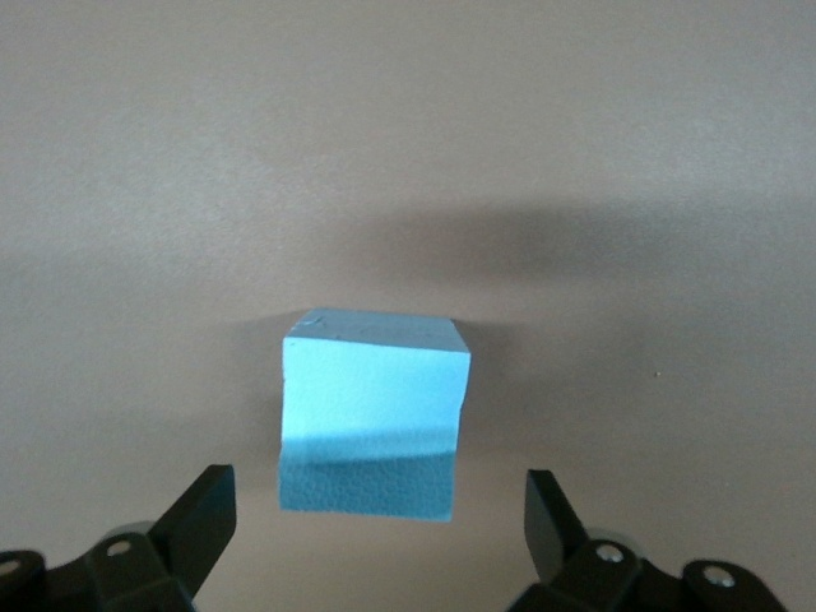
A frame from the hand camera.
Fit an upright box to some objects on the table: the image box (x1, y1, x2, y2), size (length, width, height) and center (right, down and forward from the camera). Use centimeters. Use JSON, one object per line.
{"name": "blue foam block", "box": [279, 309, 470, 520], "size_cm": [6.1, 5.7, 6.0], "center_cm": [-1.2, 3.5, 18.9]}

